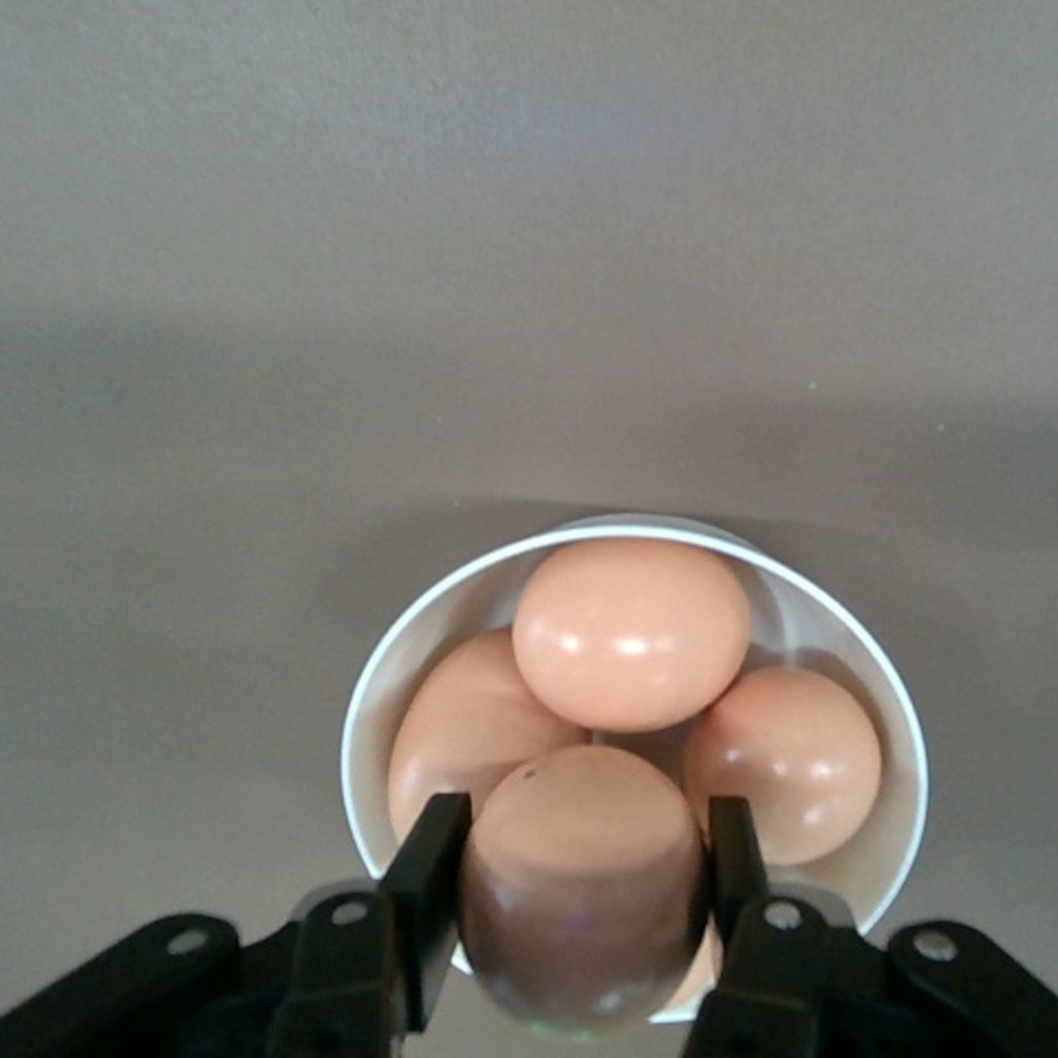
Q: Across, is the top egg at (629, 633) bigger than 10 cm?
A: no
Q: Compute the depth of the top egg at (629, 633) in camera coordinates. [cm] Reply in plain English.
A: The depth of the top egg at (629, 633) is 15.8 cm.
